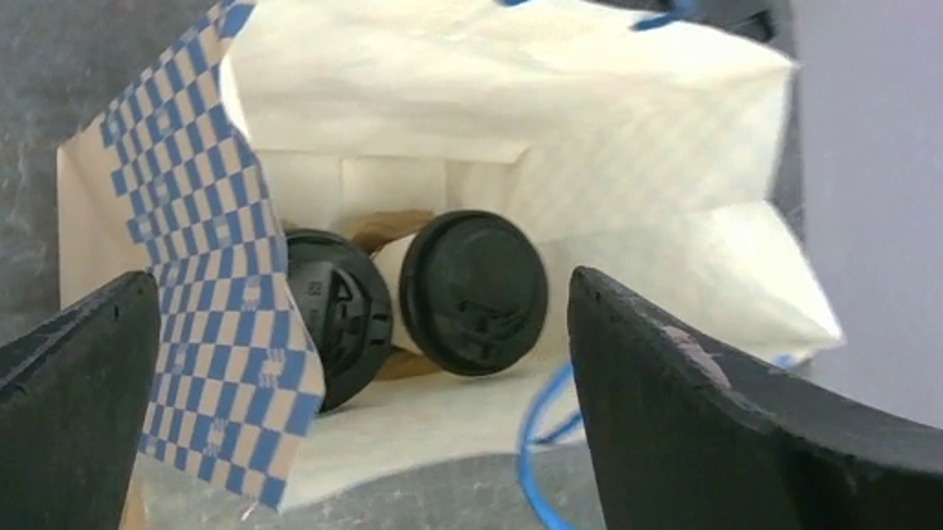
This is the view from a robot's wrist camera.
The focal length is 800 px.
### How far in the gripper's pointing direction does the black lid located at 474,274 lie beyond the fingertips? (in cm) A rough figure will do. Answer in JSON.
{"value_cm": 15}

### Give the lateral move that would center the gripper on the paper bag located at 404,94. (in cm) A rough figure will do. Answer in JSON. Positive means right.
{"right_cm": 2}

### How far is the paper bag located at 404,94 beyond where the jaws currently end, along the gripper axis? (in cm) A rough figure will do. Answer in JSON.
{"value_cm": 21}

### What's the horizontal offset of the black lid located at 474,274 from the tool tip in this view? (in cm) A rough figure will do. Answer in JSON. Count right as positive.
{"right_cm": 6}

